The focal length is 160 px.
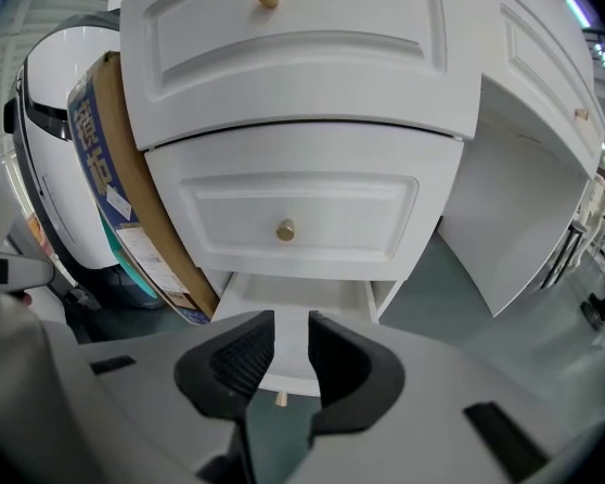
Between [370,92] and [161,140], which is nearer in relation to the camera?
[370,92]

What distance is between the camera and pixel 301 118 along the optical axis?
0.395 feet

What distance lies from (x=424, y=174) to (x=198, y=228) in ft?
0.960

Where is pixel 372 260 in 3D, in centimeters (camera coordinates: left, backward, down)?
(-10.0, -22.6, 2.7)

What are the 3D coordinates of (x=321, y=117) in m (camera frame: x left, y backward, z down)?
(-0.018, -0.118, -0.105)

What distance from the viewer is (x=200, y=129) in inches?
4.78

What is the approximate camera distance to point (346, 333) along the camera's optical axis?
77 millimetres

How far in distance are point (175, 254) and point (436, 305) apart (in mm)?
815

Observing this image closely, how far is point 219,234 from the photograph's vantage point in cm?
21.8

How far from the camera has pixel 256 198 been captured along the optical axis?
0.178 metres

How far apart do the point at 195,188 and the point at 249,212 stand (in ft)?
0.251

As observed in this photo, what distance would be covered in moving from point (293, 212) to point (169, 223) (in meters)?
0.210

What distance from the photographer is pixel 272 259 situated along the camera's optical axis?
0.240 meters

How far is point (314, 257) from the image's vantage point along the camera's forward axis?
23.1 centimetres

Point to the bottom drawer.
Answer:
(297, 295)

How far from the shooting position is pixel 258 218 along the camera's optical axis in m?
0.195

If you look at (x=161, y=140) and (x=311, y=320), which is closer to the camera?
(x=311, y=320)

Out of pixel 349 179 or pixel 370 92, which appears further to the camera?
pixel 349 179
